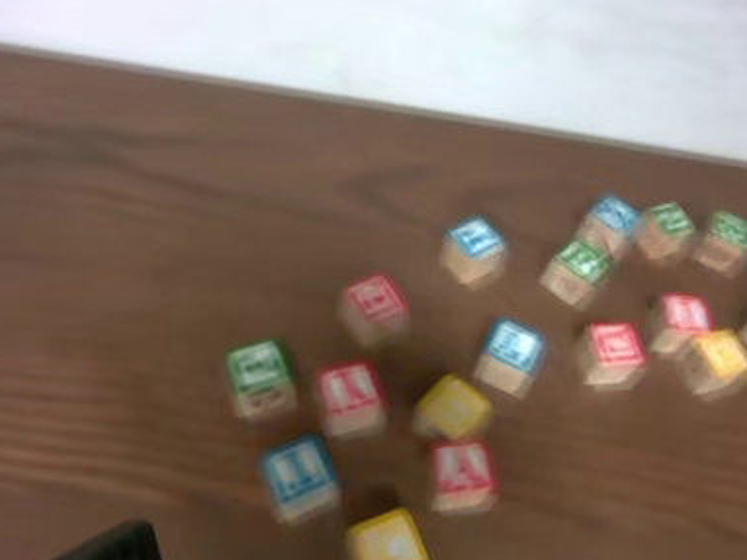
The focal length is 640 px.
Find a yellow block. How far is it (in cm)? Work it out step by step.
Location: (454, 410)
Edge pixels: (434, 387), (478, 431)
Apparent size = sqrt((478 - 434)^2 + (431 - 387)^2) = 62 px
True size: about 3.6 cm
Distance = focal length * true size / apparent size = 640 * 3.6 / 62 = 37.2 cm
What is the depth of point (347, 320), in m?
0.41
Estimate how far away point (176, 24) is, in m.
0.49
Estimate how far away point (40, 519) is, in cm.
32.2
